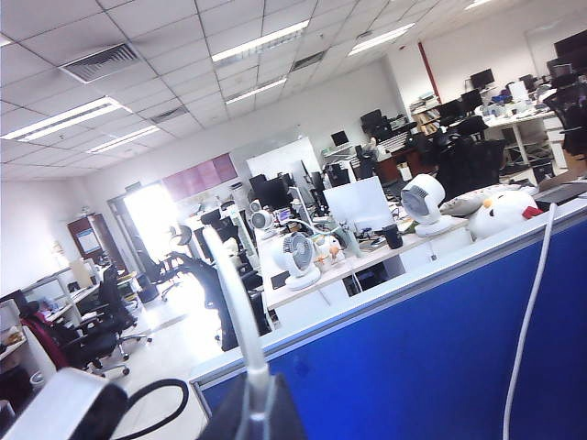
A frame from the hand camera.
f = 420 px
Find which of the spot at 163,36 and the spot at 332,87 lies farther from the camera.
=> The spot at 332,87.
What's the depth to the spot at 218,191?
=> Around 6.60 m.
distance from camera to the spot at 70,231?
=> Around 6.18 m.
